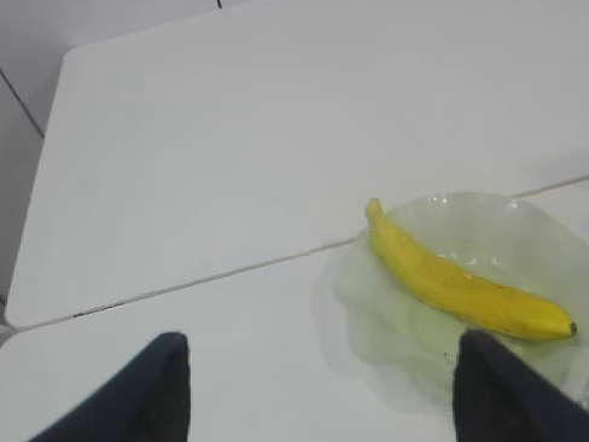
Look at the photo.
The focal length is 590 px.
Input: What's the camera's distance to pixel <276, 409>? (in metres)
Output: 0.517
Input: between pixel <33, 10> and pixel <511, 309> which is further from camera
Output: pixel <33, 10>
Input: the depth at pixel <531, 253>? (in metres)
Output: 0.537
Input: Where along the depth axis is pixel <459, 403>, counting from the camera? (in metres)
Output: 0.116
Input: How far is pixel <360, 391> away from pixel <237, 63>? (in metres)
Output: 0.592
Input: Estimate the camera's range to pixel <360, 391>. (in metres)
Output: 0.512
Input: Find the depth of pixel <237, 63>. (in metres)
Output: 0.929
